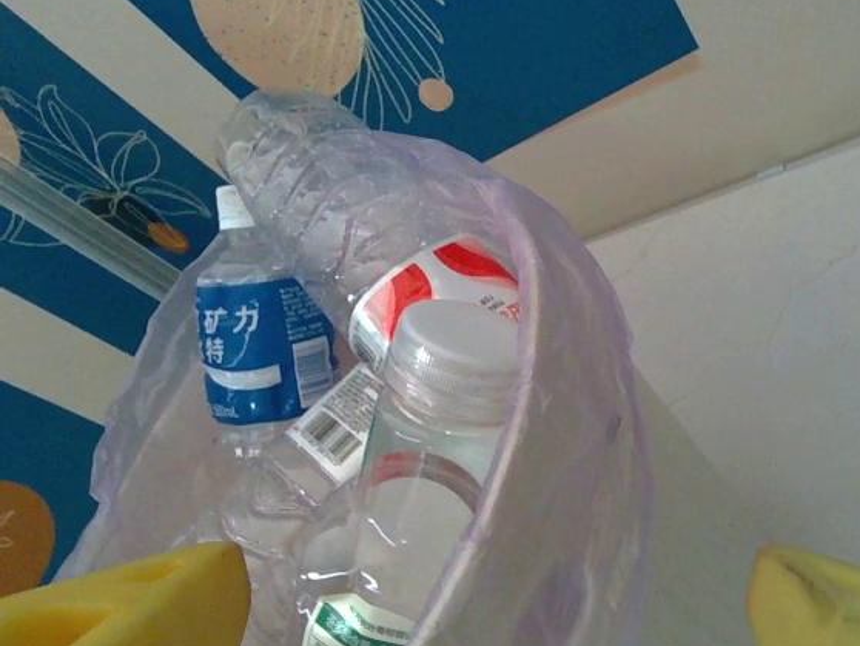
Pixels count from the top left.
How far forward is the blue-label bottle at (256, 349), measured from the fingertips along where the gripper points?
~18.1 centimeters
how far is the blue-label bottle at (256, 349) off the gripper centerline, left or right?
11.1 centimeters to the left
